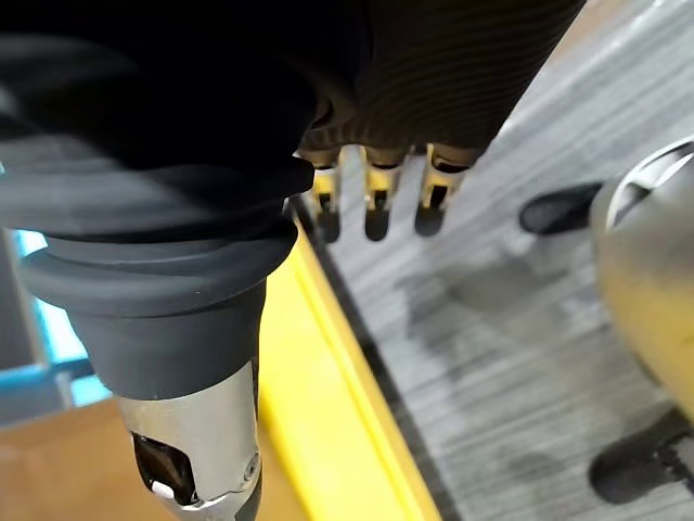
1. How far away does pixel (556, 220) sit from the point where this was shot?
48.9 centimetres.
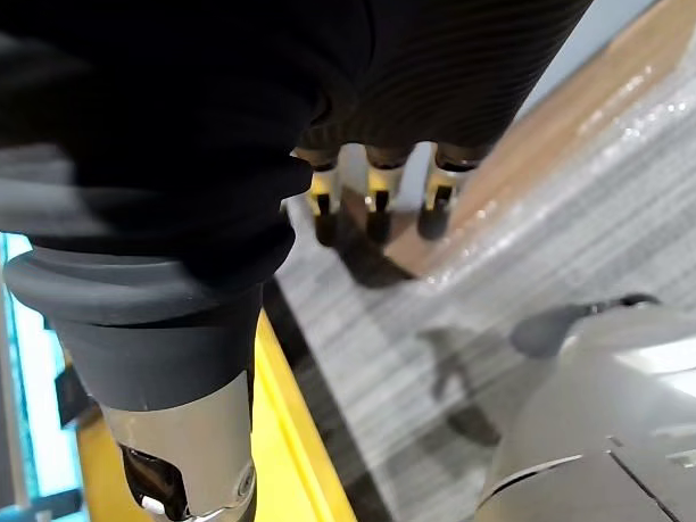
2. How far away does pixel (471, 334) sit from the point where this was shot?
54.3 centimetres.
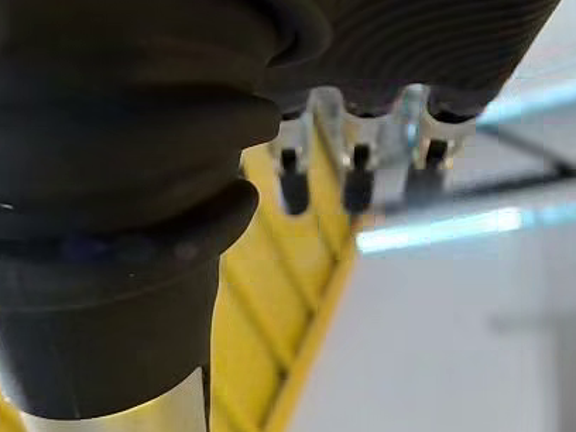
3. How far away does pixel (237, 192) sit from the point where this was shot?
7.2 centimetres.
